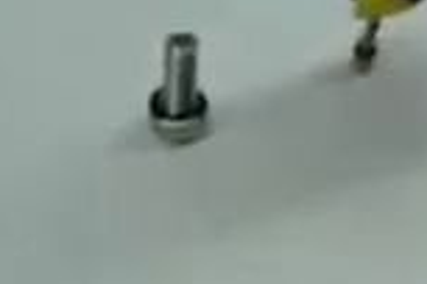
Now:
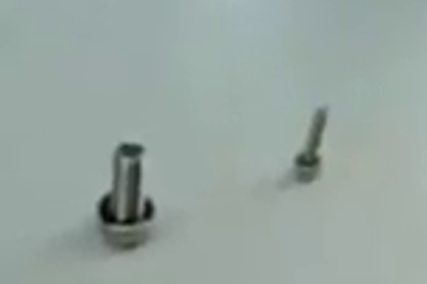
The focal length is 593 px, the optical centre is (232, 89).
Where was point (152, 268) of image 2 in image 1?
[205, 168]
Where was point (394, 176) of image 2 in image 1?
out of view
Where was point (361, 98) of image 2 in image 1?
out of view
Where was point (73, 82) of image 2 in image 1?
out of view
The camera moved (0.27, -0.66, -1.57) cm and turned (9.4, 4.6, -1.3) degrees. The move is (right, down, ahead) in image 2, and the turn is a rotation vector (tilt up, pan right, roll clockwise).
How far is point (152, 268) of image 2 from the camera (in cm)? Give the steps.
In image 1: (205, 168)
Lens distortion: too large to triangulate
Estimated depth ≈ 34.3 cm
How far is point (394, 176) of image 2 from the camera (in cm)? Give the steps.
In image 1: out of view, so can't triangulate
Estimated depth ≈ 45.2 cm
